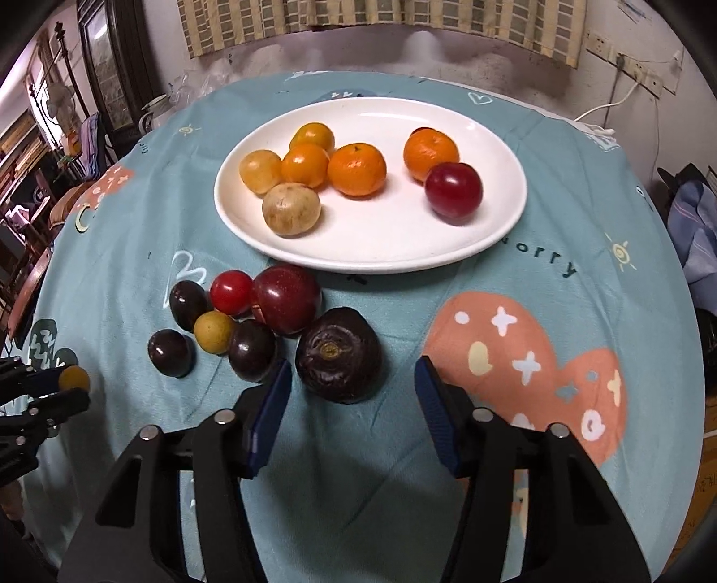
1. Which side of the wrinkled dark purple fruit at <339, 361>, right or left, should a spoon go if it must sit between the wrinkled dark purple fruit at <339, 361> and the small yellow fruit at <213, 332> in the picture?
left
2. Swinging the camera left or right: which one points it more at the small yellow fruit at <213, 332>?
left
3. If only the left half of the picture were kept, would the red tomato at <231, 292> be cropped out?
no
